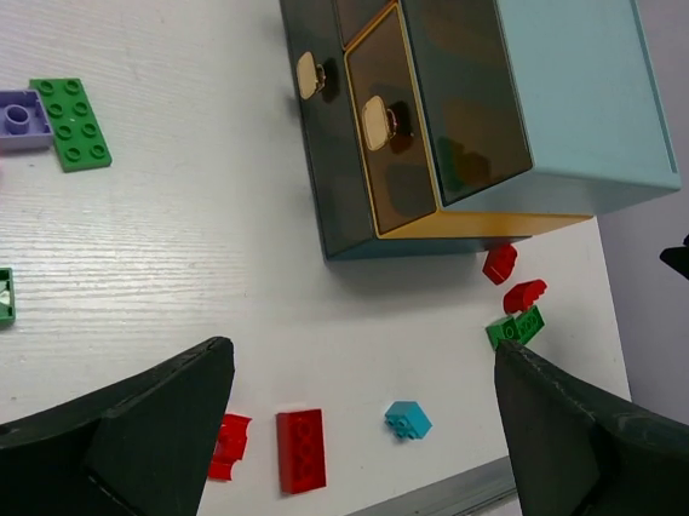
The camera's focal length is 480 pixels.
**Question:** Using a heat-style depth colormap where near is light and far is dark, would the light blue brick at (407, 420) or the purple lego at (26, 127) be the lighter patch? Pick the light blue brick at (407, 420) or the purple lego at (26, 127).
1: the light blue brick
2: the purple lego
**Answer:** 2

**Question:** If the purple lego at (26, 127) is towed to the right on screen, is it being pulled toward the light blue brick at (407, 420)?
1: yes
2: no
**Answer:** 1

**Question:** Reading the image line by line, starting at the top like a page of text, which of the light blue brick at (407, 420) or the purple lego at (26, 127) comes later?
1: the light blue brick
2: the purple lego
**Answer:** 1

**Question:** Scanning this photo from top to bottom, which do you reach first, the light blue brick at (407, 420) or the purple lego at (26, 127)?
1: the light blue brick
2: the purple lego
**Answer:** 2

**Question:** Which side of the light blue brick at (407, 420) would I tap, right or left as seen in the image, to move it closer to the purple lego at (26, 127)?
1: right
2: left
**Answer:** 1

